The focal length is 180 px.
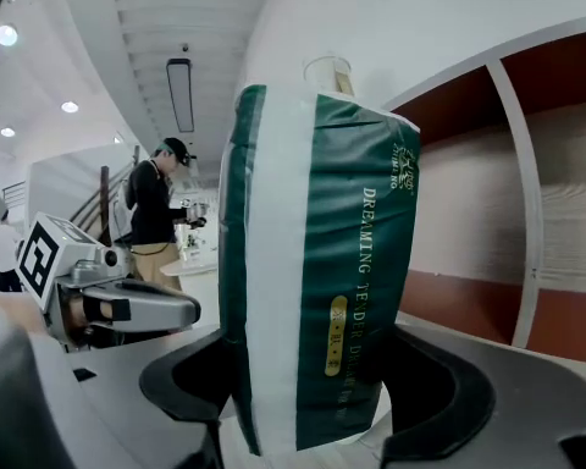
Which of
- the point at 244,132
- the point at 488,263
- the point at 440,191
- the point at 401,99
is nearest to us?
the point at 244,132

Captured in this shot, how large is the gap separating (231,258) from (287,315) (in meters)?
0.031

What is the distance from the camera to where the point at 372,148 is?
0.066 metres

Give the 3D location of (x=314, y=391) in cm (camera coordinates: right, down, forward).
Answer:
(0.9, 8.1, 7.8)

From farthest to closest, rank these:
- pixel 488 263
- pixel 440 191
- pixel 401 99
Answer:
pixel 440 191 → pixel 488 263 → pixel 401 99

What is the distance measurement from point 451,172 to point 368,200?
23.4cm

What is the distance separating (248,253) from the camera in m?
0.067

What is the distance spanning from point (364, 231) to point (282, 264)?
0.035 meters

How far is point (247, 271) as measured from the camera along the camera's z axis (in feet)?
0.222

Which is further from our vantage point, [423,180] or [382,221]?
[423,180]

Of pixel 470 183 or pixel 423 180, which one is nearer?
pixel 470 183

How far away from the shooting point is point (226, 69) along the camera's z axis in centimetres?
143.9

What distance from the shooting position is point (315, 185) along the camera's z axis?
6.8 centimetres

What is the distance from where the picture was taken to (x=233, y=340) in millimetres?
71

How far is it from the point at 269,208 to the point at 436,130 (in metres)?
0.241

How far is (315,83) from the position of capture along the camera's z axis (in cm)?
26.4

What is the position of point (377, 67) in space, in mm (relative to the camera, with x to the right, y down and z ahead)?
(149, -314, 249)

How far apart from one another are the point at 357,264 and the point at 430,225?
9.62 inches

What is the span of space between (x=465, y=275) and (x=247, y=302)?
0.281m

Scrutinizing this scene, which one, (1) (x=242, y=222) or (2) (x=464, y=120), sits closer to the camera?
(1) (x=242, y=222)

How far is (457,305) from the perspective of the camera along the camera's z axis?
0.140 m

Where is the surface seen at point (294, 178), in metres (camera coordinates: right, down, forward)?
(0.000, -0.021, 0.067)

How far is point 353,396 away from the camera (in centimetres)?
8.0
